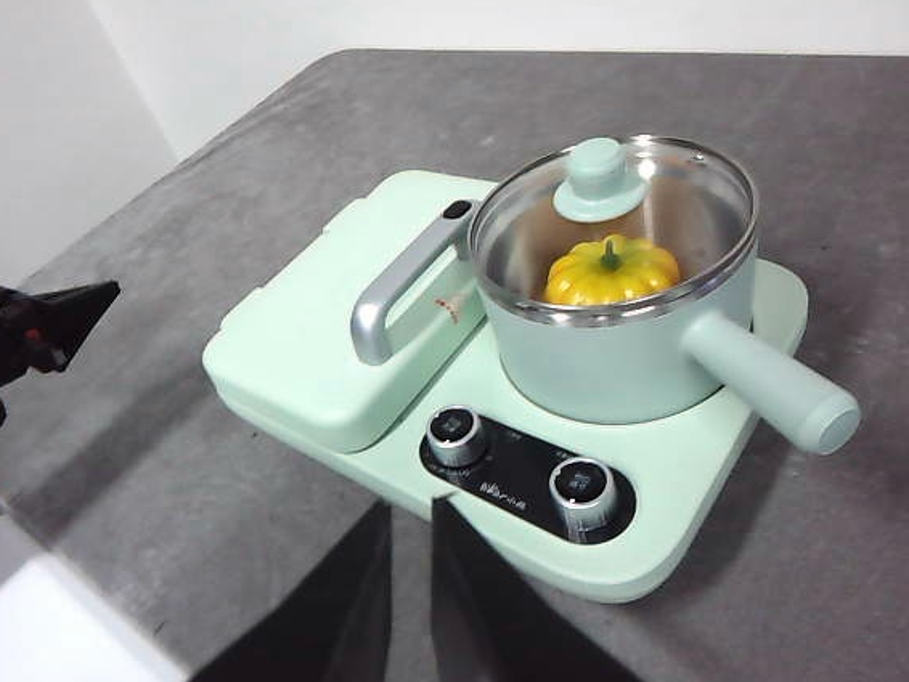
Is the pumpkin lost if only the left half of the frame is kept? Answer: yes
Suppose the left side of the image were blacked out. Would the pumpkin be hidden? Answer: no
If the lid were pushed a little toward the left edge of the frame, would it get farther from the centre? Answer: no
